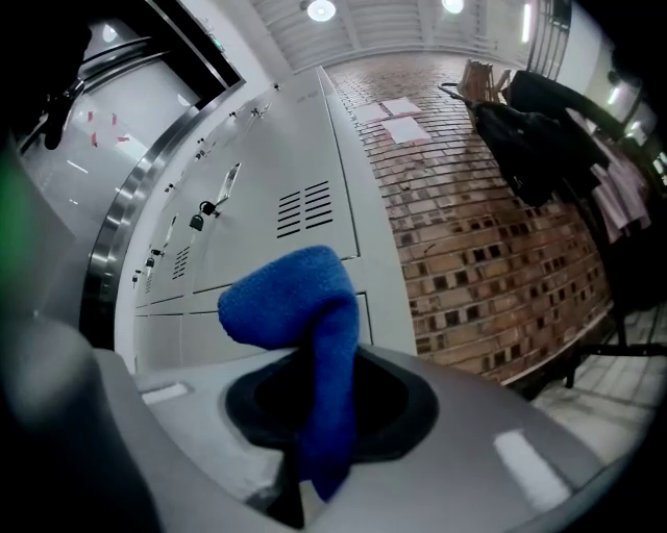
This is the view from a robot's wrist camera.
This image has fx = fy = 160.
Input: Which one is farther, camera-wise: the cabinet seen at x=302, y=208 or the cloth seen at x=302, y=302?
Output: cabinet
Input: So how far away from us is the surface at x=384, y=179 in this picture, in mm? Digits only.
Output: 680
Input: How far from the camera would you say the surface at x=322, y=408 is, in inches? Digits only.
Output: 2.9
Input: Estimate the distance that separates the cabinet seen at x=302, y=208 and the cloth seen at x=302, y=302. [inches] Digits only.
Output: 4.7
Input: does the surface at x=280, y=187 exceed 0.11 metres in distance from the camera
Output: yep
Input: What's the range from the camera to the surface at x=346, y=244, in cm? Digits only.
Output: 13.9
